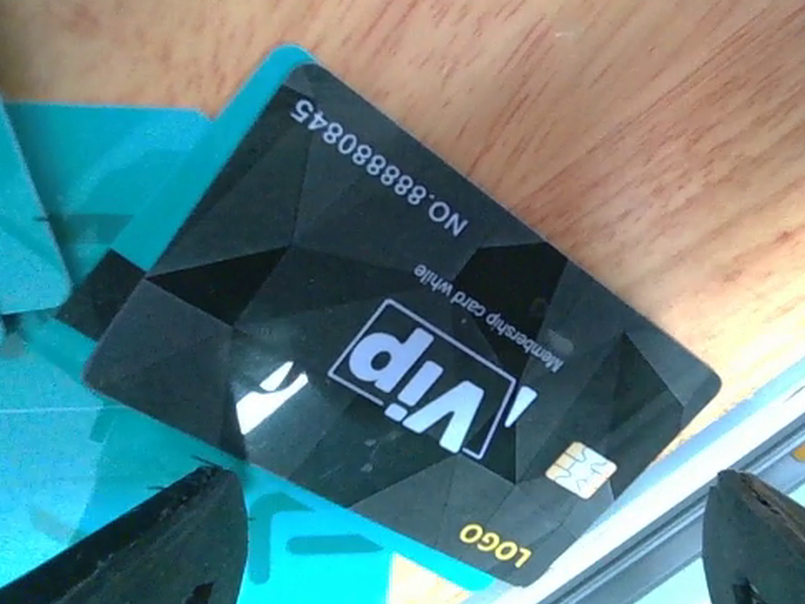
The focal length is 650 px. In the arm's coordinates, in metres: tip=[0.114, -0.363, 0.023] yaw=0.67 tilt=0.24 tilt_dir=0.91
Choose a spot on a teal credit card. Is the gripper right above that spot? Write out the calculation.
Teal credit card: pixel (0, 215)
Where the gripper would land: (458, 455)
Offset right in the image ≈ -0.056 m
Offset up in the image ≈ 0.044 m
Image right, in the arm's axes = (cos(yaw), sin(yaw)) = (cos(0.67), sin(0.67)) = (0.784, 0.621)
Image up, in the arm's axes = (-sin(yaw), cos(yaw)) = (-0.621, 0.784)
Move = offset right × image right + offset up × image up = -0.056 × (0.784, 0.621) + 0.044 × (-0.621, 0.784) = (-0.071, 0.000) m
Target = tip + move = (0.114, -0.363) + (-0.071, 0.000) = (0.043, -0.363) m
Length of the move = √((-0.071)² + 0.000²) = 0.071 m
Lined up (within 0.02 m)? 0.071 ≥ 0.02, so no
